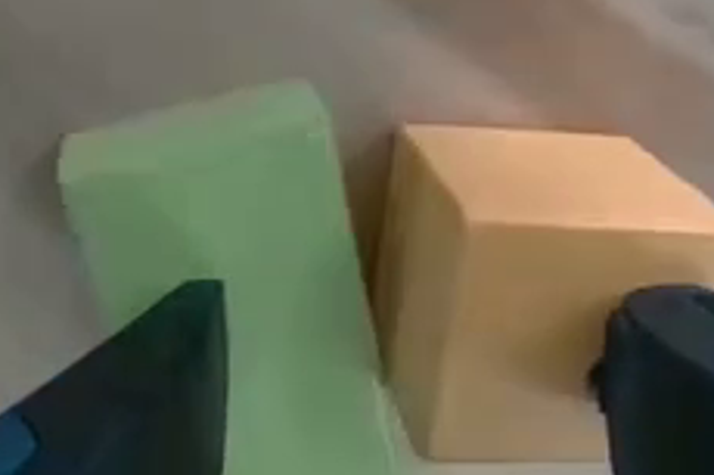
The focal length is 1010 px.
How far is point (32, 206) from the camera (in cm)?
12.1
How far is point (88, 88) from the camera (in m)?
0.12
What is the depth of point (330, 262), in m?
0.12
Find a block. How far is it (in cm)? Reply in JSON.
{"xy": [544, 221], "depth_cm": 10.0}
